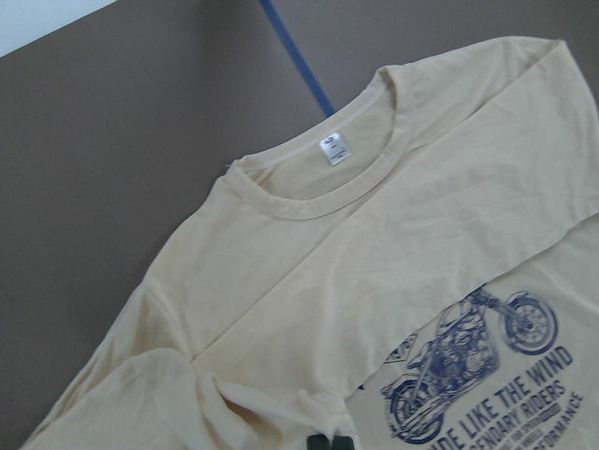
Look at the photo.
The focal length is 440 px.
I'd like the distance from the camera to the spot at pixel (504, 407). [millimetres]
369 millimetres.

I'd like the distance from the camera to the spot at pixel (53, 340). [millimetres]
371 millimetres.

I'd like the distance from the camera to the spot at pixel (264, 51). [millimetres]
422 millimetres.

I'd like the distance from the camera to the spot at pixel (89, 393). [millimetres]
353 millimetres.

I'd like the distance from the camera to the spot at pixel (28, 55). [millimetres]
414 millimetres.

